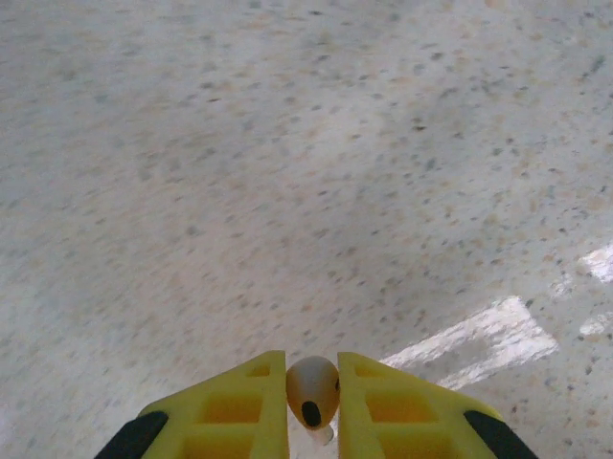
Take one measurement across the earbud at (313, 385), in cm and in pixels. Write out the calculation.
Actual span ≈ 1.7 cm
Edges: (313, 356), (313, 429)
Span in the image = 429 - 356 = 73 px
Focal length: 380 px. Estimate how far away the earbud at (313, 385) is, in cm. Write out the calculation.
Distance = focal length * actual span / span in the image = 380 * 1.7 / 73 = 8.8 cm
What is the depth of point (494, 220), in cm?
12.5
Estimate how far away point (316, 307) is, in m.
0.151
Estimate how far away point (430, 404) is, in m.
0.066
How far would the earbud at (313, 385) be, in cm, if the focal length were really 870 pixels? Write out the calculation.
Distance = focal length * actual span / span in the image = 870 * 1.7 / 73 = 20.3 cm
